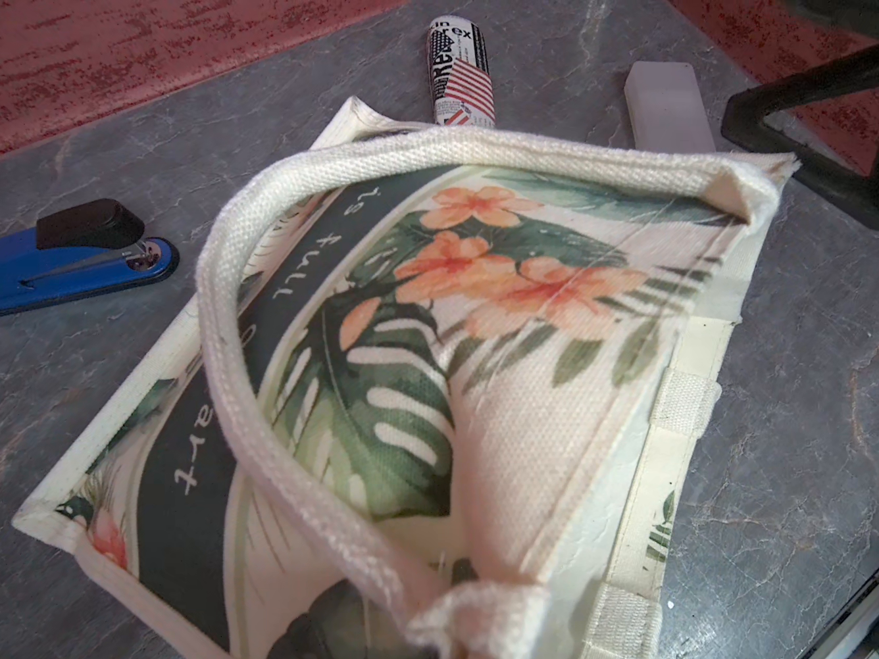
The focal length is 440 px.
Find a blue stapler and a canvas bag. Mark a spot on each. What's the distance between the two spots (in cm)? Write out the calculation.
Blue stapler: pixel (87, 253), depth ≈ 34.4 cm
Canvas bag: pixel (504, 373), depth ≈ 9.9 cm
Difference across the image ≈ 32.2 cm
Depth difference = 34.4 − 9.9 = 24.5 cm
Total distance = √(difference across the image² + depth difference²) = √(32.2² + 24.5²) = 40.5 cm
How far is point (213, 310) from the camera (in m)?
0.155
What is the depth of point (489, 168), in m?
0.175
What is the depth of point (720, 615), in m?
0.322
